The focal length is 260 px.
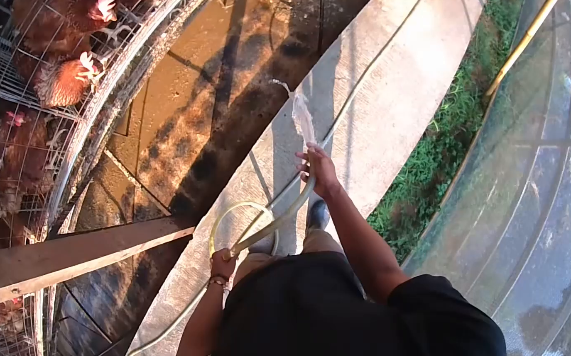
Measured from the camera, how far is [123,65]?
51.9 centimetres

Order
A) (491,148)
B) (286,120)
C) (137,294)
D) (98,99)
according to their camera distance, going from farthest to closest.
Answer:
(137,294) > (491,148) > (286,120) > (98,99)

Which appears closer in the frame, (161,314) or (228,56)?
(161,314)

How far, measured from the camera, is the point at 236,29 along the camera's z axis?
6.479ft

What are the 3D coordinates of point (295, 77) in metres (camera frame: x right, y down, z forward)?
(0.073, -0.757, 1.812)

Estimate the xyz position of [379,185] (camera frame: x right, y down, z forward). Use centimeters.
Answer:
(53.0, 4.2, 138.5)

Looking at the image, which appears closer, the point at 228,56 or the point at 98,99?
the point at 98,99

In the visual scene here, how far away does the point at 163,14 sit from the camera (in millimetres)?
513

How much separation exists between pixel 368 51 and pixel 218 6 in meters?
1.500

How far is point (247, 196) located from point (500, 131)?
210.3 cm

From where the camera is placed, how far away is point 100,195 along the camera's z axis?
6.970ft

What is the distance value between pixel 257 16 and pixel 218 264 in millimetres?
2087

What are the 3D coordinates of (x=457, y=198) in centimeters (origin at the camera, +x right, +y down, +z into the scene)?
(140.9, 17.4, 174.6)

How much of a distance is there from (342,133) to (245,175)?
591 millimetres

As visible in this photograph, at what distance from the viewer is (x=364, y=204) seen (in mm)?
1404

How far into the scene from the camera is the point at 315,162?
0.617 m

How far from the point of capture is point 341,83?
4.495ft

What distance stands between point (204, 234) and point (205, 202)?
44.8 cm

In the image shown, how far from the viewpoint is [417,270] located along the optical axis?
154.5cm

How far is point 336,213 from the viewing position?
528mm

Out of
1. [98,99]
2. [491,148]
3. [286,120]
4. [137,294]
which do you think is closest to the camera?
[98,99]

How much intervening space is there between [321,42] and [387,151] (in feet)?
3.163

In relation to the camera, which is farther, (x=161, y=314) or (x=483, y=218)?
(x=483, y=218)
